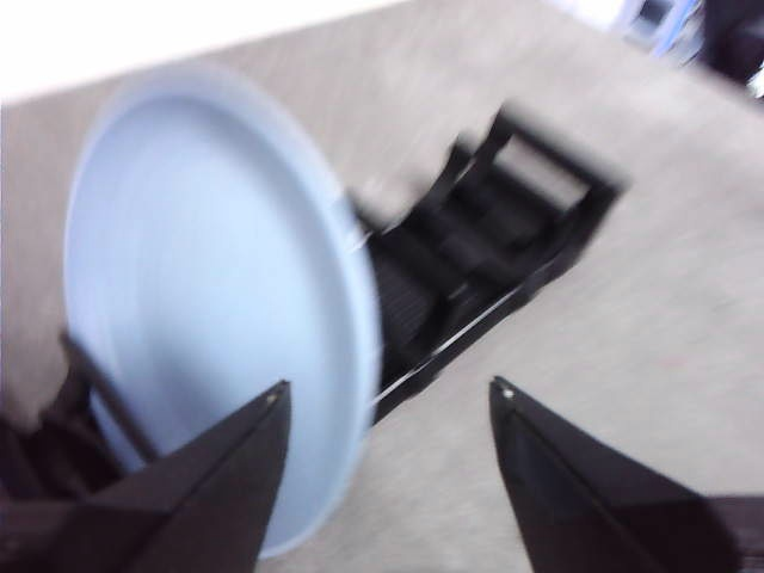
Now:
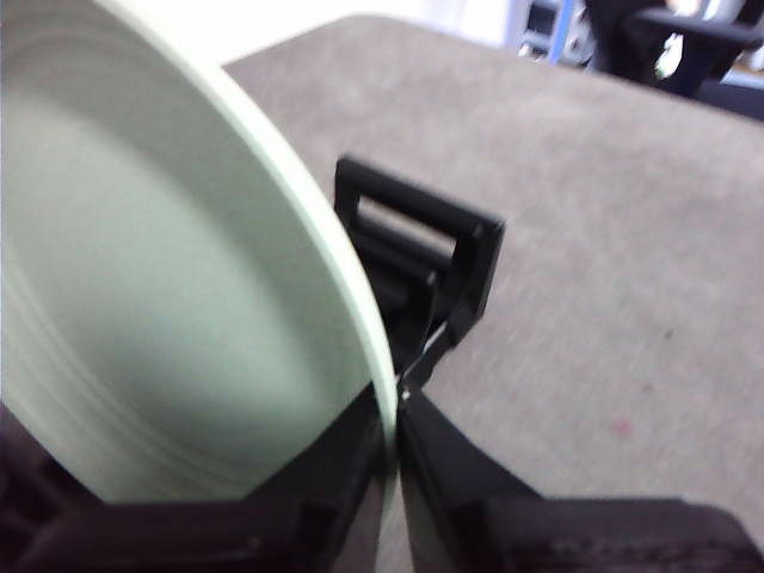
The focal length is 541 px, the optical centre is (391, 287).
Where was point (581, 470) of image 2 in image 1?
[643, 379]
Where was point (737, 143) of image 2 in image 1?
out of view
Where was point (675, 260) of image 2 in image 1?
[743, 250]
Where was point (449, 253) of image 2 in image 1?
[570, 202]
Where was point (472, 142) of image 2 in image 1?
[586, 118]
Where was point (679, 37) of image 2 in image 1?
out of view
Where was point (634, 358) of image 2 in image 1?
[696, 314]
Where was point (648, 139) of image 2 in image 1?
[740, 146]
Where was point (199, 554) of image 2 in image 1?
on the gripper
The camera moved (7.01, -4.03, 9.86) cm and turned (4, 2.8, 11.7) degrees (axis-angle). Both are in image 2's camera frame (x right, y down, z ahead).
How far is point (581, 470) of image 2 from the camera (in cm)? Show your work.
Match in image 1: (643, 379)
Lens distortion: small
With the camera's turn undone = (643, 379) rotated by (-4, -2.8, -11.7) degrees = (631, 366)
Shift in y = 366 - 470 = -104 px
Pixels from centre = 366 - 287 = 79 px
Depth = (focal length * move down - pixels from centre * move ahead) / shift = (541 * (-4.03) - 79 * 9.86) / (-104) = (-2180.23 - 778.94) / (-104) = -2959.17 / (-104) = 28.5 cm
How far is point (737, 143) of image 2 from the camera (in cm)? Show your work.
Match in image 1: out of view, so can't triangulate
Estimated depth: about 54.9 cm
